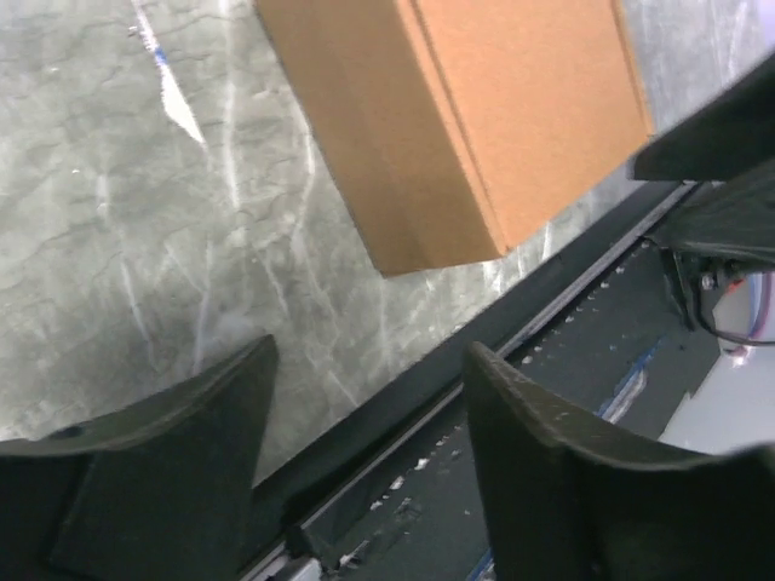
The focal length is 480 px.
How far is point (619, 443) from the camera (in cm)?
7.1
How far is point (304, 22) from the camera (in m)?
0.142
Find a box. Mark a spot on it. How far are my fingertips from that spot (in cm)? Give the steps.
Where the fingertips would meet: pixel (367, 350), depth: about 14.9 cm
Box: pixel (466, 118), depth: about 12.8 cm
Forward = object depth - fingertip depth = 12.8 - 14.9 = -2.1 cm
Right of the fingertips: about 2.8 cm
Down from the fingertips: about -6.5 cm
Total distance = sqrt(forward^2 + right^2 + down^2) = sqrt((-2.1)^2 + 2.8^2 + (-6.5)^2) = 7.4 cm
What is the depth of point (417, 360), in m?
0.192
